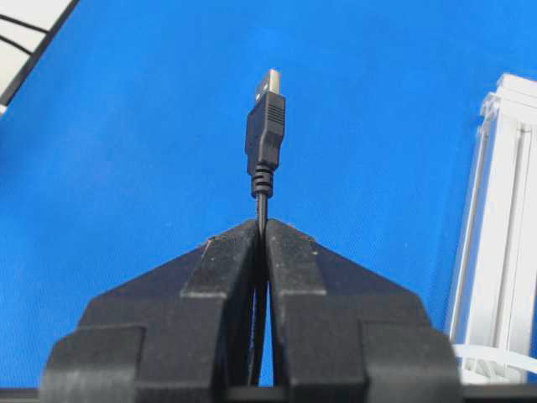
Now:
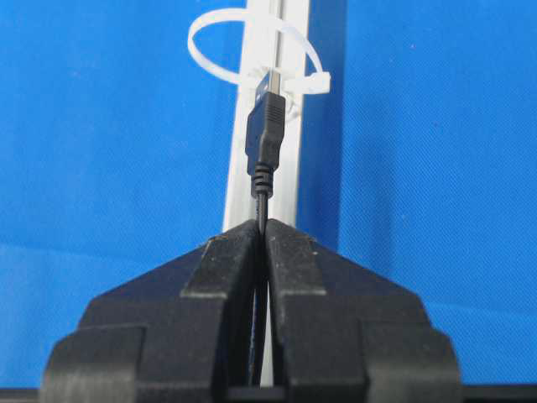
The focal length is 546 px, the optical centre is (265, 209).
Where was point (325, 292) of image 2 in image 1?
on the gripper
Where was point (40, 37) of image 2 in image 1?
hidden
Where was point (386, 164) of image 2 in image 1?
out of view
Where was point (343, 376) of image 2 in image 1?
on the gripper
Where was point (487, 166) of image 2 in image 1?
out of view
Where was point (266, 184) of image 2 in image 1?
moved
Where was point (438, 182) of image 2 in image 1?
out of view
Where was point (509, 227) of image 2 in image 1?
out of view
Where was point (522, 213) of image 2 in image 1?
out of view
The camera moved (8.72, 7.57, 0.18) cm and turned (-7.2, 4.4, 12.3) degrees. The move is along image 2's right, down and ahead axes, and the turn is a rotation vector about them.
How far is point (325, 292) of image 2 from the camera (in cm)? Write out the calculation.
In image 1: it moves with the camera, so can't triangulate
Depth ≈ 9.7 cm
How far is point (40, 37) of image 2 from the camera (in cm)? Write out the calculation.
In image 1: hidden, so can't triangulate
Depth ≈ 27.6 cm
